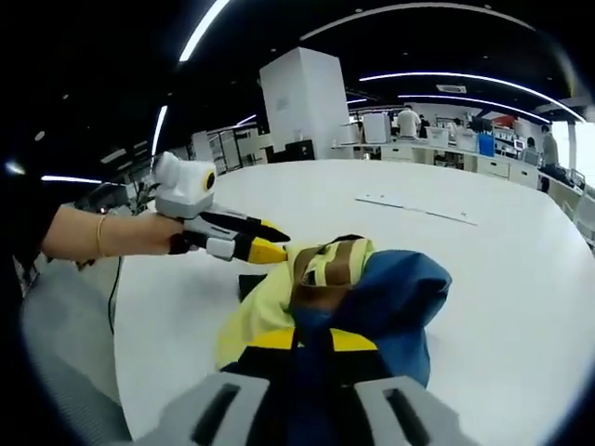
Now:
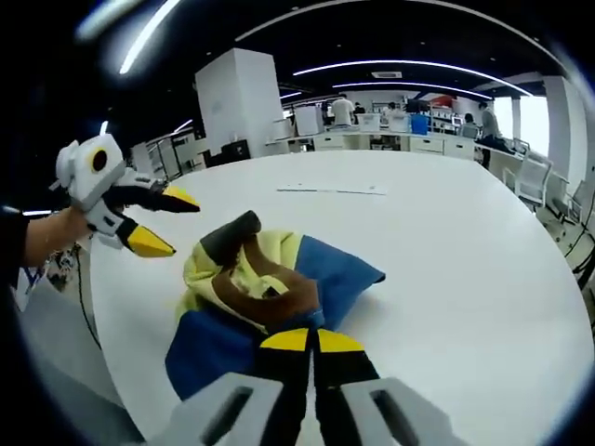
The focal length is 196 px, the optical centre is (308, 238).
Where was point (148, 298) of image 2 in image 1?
[182, 309]
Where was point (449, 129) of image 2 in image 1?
[510, 152]
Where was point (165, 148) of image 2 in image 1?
[227, 139]
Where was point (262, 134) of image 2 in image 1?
[328, 136]
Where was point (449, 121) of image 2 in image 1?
[511, 143]
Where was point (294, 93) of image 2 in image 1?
[359, 99]
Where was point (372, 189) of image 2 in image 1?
[463, 216]
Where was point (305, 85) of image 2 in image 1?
[371, 92]
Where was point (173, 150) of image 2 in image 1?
[235, 143]
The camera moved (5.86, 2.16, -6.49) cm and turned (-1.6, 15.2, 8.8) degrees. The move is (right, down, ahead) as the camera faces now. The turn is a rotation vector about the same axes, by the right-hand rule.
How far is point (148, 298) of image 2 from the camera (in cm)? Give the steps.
Same point in image 1: (182, 309)
Lens distortion: too large to triangulate
Depth ≈ 23.1 cm
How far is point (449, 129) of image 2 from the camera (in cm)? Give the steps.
Same point in image 1: (510, 152)
Lens distortion: too large to triangulate
Depth ≈ 349.9 cm
